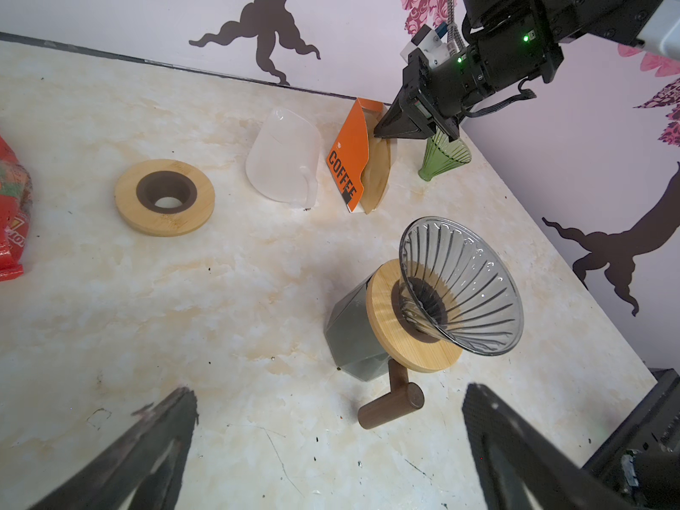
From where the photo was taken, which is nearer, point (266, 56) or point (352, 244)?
point (352, 244)

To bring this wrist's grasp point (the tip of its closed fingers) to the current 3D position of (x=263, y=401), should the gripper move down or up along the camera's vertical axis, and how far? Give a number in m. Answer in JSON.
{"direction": "down", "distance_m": 0.083}

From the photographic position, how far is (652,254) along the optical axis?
0.59 m

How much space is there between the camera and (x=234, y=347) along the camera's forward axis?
0.29 meters

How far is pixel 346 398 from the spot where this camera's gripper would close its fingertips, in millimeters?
234

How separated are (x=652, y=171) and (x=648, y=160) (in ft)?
0.07

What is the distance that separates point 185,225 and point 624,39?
42.0cm

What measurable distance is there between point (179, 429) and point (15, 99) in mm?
472

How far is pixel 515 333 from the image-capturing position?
217mm

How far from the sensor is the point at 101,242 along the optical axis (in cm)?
28.3

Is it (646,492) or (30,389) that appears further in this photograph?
(646,492)

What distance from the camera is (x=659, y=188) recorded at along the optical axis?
1.858ft

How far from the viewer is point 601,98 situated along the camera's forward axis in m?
0.61

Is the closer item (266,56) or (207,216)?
(207,216)

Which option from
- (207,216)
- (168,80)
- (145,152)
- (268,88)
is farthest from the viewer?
(268,88)

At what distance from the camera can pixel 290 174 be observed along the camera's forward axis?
363 millimetres

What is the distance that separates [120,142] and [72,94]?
9.6 centimetres

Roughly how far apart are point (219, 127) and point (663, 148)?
80.8 cm

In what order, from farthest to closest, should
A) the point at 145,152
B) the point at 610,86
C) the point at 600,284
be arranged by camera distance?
the point at 600,284
the point at 610,86
the point at 145,152

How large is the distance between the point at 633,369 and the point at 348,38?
804mm

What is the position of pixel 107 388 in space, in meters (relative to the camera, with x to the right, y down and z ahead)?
(-0.193, 0.103, 0.232)

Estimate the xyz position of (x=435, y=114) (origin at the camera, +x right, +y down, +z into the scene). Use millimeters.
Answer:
(113, -156, 339)

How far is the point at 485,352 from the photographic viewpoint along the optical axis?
196 mm

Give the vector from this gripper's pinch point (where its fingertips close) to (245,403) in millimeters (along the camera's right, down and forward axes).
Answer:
(-84, 83, 172)

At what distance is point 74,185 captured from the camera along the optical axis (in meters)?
0.30

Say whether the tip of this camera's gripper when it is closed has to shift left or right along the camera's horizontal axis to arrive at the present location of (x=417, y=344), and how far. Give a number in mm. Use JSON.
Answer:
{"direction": "right", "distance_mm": 69}

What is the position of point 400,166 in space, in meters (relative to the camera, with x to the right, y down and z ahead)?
(0.122, -0.170, 0.581)
